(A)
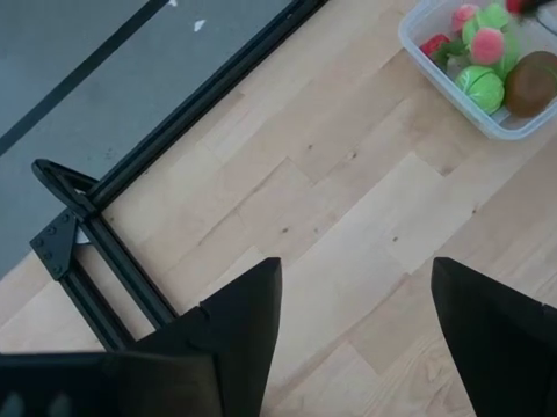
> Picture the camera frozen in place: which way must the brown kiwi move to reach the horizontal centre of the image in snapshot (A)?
left
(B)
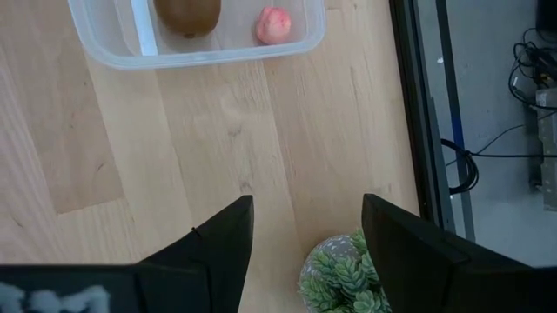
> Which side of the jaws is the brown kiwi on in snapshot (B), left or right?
left
